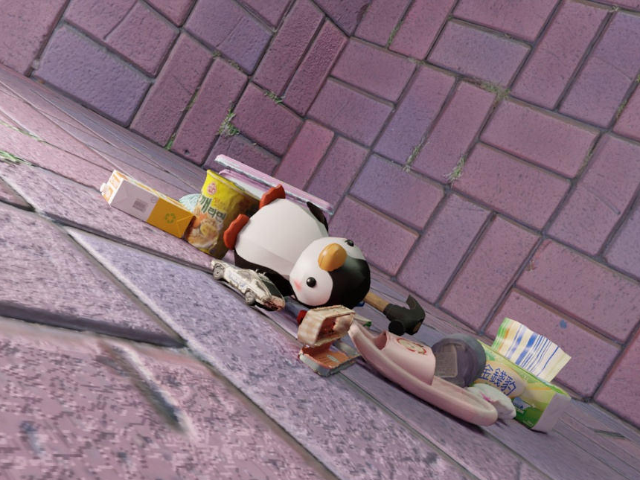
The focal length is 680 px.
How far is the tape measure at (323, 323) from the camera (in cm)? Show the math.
Edges: (300, 317), (344, 312)
Actual size ≈ 5.8 cm
Size in the image = √((344 − 300)² + (317 − 312)²) = 44 px
Distance from the camera = focal length × actual size / size in the image = 680 × 5.8 / 44 = 89.6 cm
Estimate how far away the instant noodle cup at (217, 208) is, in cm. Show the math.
Edges: (235, 184), (193, 246)
Actual size ≈ 11.1 cm
Size in the image = √((235 − 193)² + (246 − 184)²) = 75 px
Distance from the camera = focal length × actual size / size in the image = 680 × 11.1 / 75 = 100.6 cm
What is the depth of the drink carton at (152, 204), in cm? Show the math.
Edges: (101, 184), (187, 228)
Actual size ≈ 13.8 cm
Size in the image = √((187 − 101)² + (228 − 184)²) = 97 px
Distance from the camera = focal length × actual size / size in the image = 680 × 13.8 / 97 = 96.7 cm
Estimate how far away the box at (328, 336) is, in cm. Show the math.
Edges: (328, 306), (328, 376)
Actual size ≈ 7.7 cm
Size in the image = 376 − 306 = 70 px
Distance from the camera = focal length × actual size / size in the image = 680 × 7.7 / 70 = 74.8 cm
